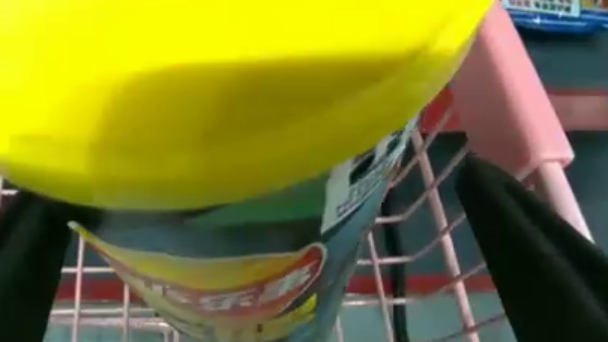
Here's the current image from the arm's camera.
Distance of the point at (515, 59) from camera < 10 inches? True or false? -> true
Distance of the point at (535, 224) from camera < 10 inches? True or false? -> true
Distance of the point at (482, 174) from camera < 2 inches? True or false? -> false
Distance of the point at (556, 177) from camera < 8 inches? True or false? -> true
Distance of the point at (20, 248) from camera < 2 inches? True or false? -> false
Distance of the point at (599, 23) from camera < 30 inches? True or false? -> true
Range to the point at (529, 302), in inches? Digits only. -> 4.1
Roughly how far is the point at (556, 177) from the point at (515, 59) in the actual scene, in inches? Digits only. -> 1.8
